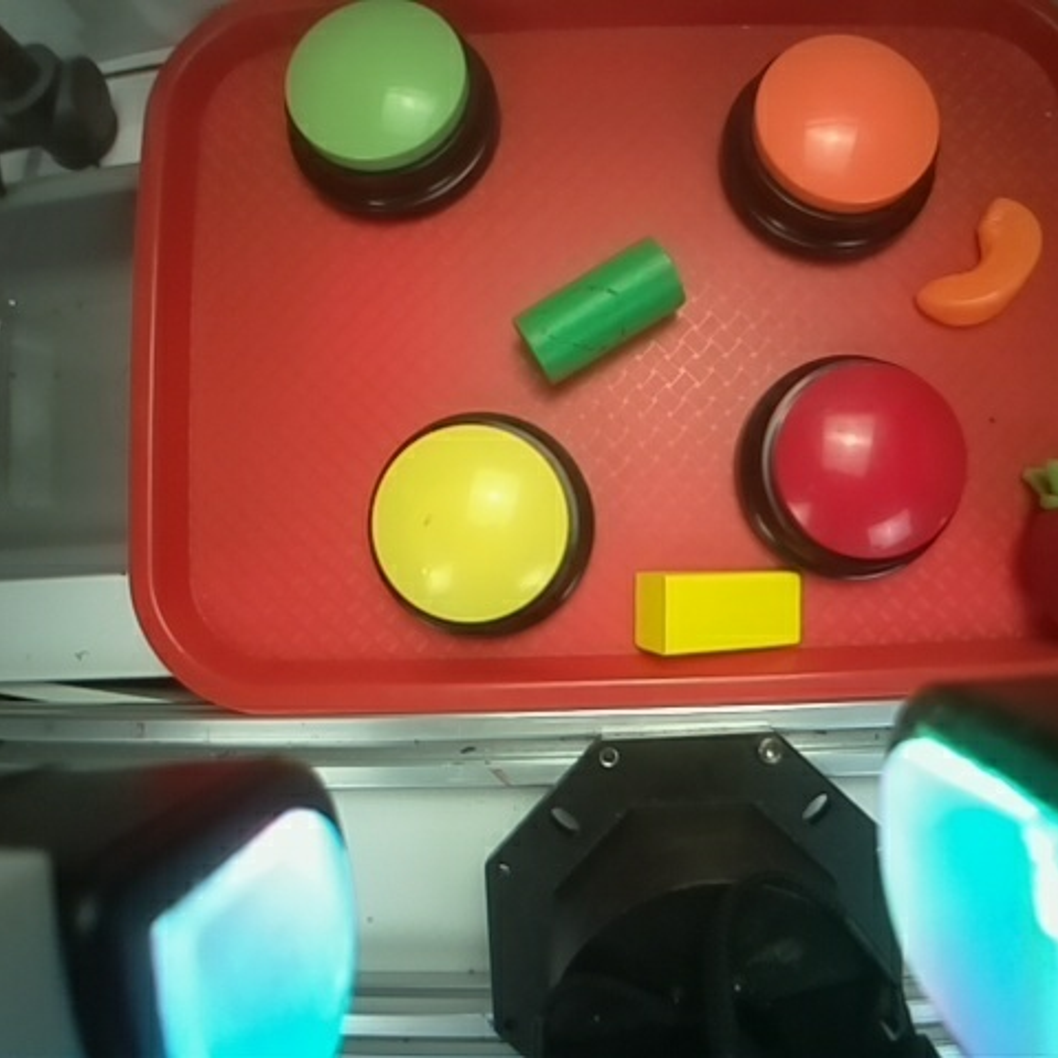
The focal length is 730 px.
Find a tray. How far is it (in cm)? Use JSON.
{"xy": [197, 441], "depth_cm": 29.0}
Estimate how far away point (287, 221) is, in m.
0.296
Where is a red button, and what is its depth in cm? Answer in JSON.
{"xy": [860, 461], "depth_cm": 25.4}
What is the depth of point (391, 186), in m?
0.284
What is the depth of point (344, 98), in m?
0.268
